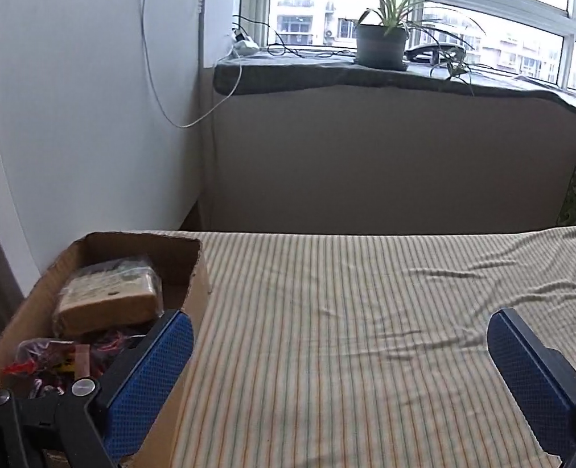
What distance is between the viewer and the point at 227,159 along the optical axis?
85.1cm

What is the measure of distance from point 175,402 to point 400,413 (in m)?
0.177

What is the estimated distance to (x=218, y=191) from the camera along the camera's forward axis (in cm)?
90.3

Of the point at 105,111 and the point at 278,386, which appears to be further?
the point at 105,111

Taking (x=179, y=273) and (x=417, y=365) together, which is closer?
(x=417, y=365)

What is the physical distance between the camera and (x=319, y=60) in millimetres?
812

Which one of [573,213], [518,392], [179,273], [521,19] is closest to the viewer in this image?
[518,392]

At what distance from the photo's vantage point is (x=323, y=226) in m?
0.919

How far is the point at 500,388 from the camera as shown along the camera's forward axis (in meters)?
0.249

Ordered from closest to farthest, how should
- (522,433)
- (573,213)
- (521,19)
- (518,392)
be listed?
(518,392), (522,433), (573,213), (521,19)

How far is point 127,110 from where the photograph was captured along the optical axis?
0.462 metres

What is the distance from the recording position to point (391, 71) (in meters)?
0.718

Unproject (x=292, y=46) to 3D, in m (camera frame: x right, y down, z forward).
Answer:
(-0.003, -0.793, 1.343)

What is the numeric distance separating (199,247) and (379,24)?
71.5cm

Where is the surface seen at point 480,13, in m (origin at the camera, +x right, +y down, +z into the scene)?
(0.850, -1.014, 1.186)

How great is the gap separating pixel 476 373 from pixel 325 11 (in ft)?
4.852

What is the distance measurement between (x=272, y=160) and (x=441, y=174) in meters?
0.430

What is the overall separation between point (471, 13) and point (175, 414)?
1.742m

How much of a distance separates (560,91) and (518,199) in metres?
0.859

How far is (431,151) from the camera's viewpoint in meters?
0.791

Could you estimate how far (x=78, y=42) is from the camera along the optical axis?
30.8 cm

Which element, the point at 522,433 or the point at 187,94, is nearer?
the point at 522,433

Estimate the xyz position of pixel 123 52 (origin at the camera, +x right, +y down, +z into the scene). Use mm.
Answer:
(-247, -250, 413)
